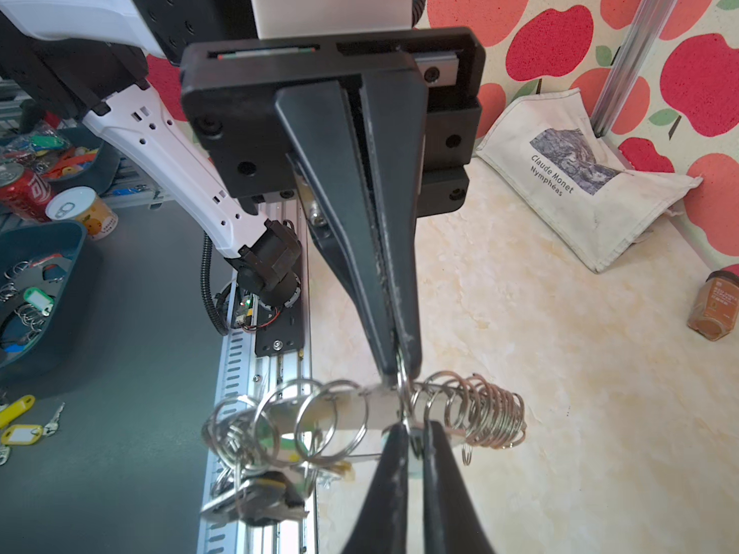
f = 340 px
**Question:** How long is the brown jar from one end to the other in cm? Number only.
**Answer:** 11.4

**Question:** From the camera, how far is the brown jar in cm? Number only.
**Answer:** 51.8

**Question:** In this picture, how far from the camera is the cloth bag in cm? Number only.
**Answer:** 61.5

